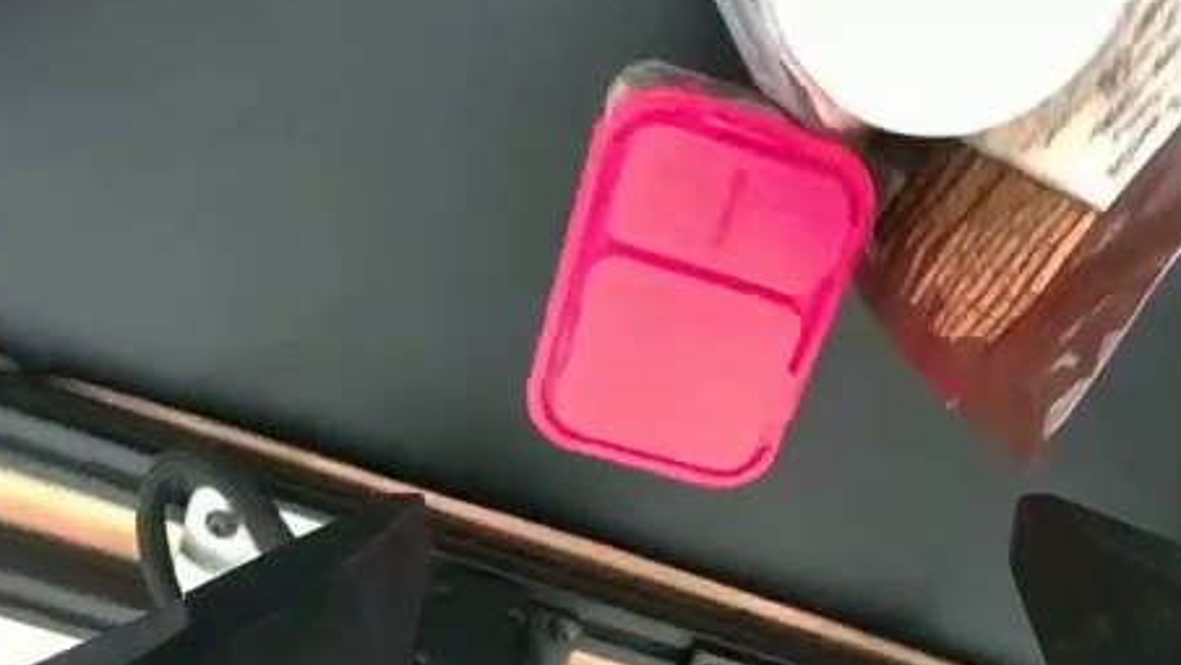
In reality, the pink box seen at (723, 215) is 0.047 m wide.
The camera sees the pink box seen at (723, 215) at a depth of 0.139 m.
